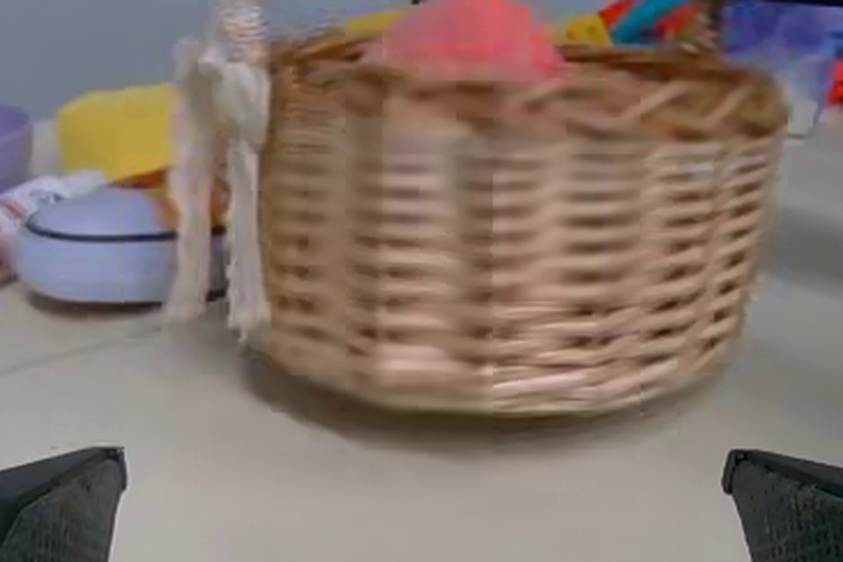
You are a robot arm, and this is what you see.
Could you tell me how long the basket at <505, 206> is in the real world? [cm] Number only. 15.0
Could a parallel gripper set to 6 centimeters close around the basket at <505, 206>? Nope
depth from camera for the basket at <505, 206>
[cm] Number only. 23.4
